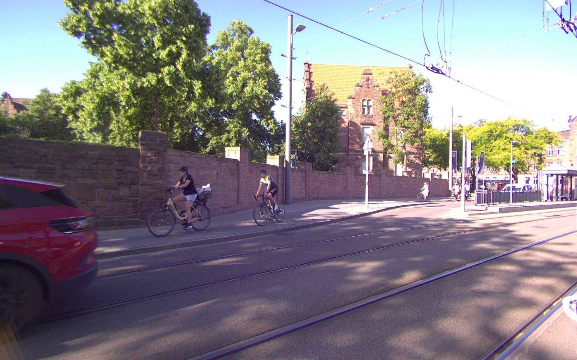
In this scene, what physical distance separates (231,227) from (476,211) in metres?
13.5

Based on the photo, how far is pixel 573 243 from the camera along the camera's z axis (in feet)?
25.5

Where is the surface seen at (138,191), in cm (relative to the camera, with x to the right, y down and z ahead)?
(-448, 27, 869)

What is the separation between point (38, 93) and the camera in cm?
5985

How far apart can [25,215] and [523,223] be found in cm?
1483

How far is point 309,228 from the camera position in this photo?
965 centimetres

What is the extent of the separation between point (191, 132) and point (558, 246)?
1453 inches

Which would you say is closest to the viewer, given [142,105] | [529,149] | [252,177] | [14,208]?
[14,208]

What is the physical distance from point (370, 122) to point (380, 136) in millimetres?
2442

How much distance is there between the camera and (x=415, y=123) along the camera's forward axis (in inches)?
1432

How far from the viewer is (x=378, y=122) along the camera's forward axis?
43.6 meters

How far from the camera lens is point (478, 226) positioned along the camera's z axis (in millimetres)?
10754

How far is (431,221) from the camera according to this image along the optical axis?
38.9 ft

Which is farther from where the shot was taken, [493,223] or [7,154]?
[493,223]

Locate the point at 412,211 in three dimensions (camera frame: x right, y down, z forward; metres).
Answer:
(6.43, 1.46, 15.61)

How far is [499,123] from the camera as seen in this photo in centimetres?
4869

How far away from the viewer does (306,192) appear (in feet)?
69.9

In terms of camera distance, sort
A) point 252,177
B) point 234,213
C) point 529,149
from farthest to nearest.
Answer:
point 529,149 > point 252,177 > point 234,213

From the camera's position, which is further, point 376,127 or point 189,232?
point 376,127

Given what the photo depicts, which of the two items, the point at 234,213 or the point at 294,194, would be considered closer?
the point at 234,213

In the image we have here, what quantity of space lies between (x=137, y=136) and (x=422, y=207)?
51.5 ft

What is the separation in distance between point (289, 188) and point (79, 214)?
1552 centimetres

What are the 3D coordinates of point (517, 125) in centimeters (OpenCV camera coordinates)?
(3832, -923, 4990)
